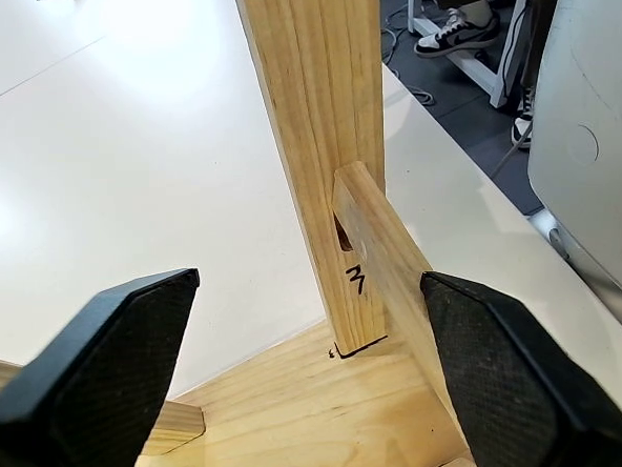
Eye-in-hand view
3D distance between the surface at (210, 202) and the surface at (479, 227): 25.5 centimeters
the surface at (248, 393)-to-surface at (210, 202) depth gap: 12.1 centimeters
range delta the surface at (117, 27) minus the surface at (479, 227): 34.9 centimeters
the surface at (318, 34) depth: 9.2 centimeters
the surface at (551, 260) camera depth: 22.1 centimeters
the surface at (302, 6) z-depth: 8.7 centimeters
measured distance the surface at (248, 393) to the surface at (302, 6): 21.9 centimeters
